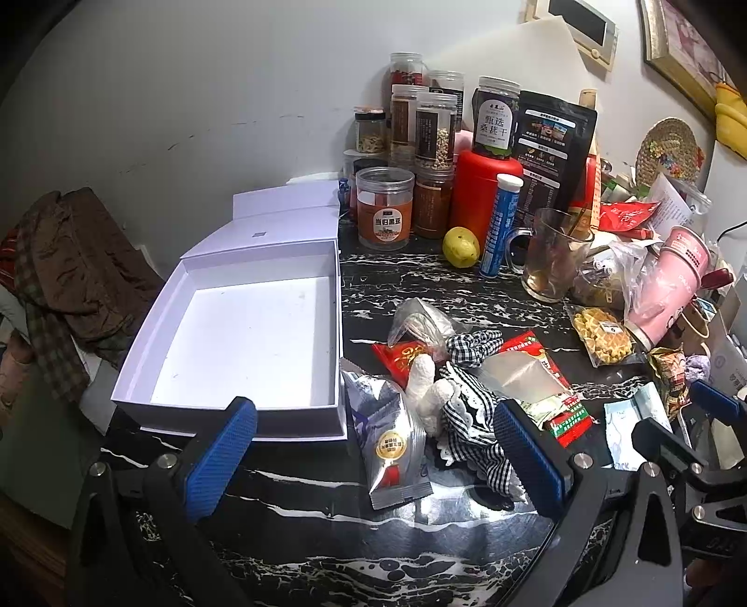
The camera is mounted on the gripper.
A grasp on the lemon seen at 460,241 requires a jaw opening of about five centimetres.
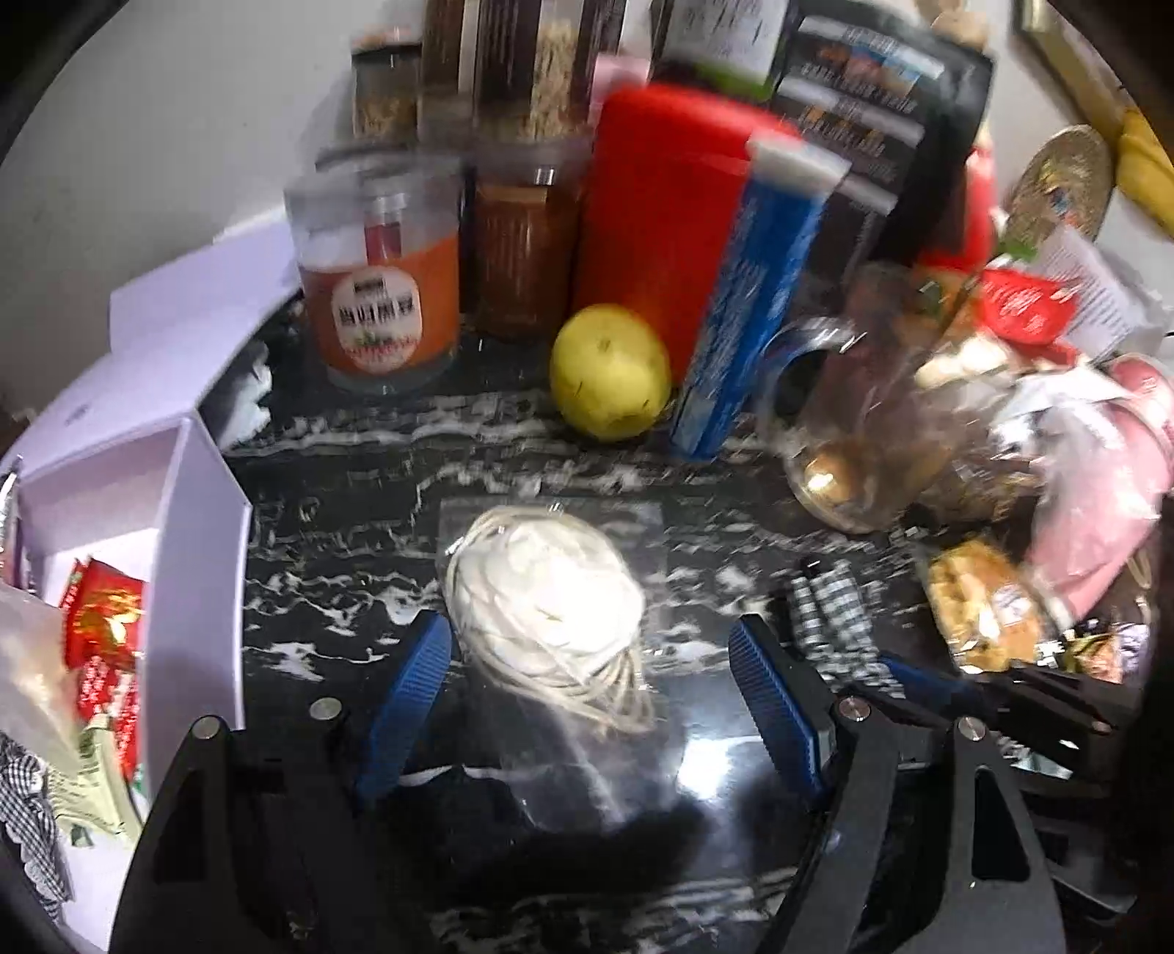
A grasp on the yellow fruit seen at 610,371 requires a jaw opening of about five centimetres.
